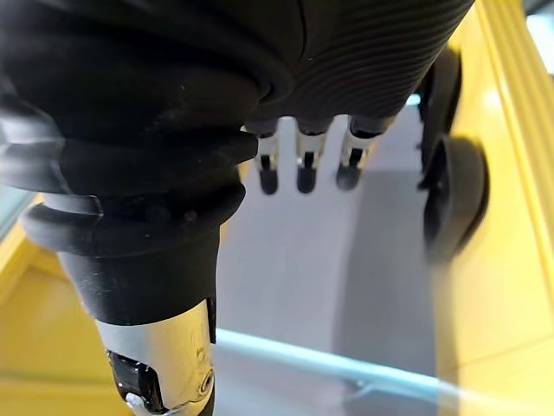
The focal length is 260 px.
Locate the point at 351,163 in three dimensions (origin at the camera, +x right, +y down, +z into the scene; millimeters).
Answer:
(49, -34, 156)

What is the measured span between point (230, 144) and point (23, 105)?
38 millimetres

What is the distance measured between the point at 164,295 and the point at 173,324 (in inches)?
0.54

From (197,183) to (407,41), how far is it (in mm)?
62

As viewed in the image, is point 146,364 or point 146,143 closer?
point 146,143

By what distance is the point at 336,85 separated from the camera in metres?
0.07

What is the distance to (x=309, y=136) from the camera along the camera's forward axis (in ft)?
0.46

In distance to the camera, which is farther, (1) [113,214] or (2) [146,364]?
(2) [146,364]

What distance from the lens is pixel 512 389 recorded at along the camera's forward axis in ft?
0.67

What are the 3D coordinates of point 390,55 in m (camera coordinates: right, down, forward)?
(0.031, -0.042, 0.066)

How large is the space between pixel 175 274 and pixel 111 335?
1.22 inches

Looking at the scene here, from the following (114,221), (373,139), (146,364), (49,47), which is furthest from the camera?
(373,139)

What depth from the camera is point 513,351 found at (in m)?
0.21

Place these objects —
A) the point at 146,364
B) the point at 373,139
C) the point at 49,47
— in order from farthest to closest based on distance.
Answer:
the point at 373,139, the point at 146,364, the point at 49,47

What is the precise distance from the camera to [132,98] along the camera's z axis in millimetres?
47

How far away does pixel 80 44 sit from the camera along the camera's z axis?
38 millimetres

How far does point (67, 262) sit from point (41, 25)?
0.05m

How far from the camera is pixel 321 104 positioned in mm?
84

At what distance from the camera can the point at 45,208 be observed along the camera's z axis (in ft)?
0.20

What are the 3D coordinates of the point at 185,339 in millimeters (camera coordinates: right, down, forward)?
(-29, 42, 92)

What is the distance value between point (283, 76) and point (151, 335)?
8.7 centimetres

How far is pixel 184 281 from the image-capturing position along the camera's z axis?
8.2 cm
